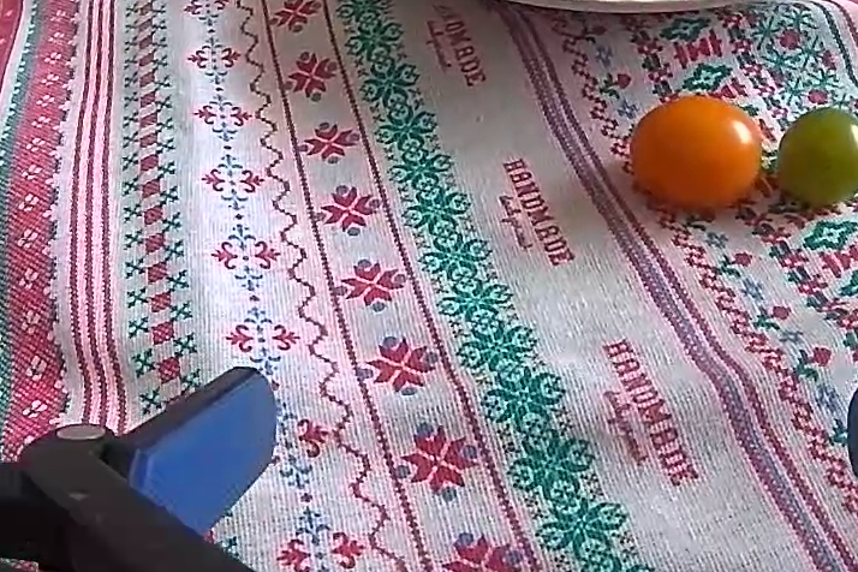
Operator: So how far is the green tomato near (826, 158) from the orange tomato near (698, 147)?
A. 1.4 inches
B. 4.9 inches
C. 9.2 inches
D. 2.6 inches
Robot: A
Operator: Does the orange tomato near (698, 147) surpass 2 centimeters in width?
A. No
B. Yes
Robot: B
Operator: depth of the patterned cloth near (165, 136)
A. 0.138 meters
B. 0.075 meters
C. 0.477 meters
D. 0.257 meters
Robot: D
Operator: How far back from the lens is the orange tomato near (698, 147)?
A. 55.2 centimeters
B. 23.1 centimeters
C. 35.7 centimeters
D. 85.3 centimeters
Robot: B
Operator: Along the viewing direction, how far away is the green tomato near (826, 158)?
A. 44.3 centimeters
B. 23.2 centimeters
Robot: B
